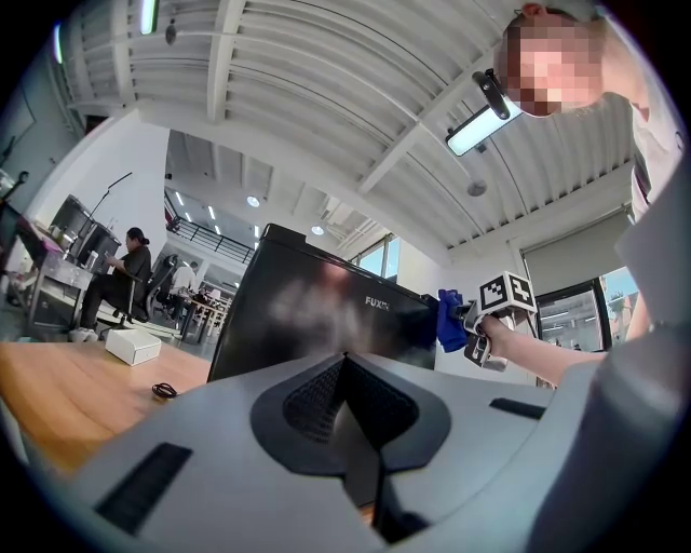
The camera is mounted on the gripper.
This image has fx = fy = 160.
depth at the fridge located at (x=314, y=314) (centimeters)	22
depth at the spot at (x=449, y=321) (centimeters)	34
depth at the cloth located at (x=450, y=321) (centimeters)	34
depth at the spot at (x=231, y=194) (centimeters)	461
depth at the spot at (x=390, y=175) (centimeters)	171
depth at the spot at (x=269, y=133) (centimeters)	141
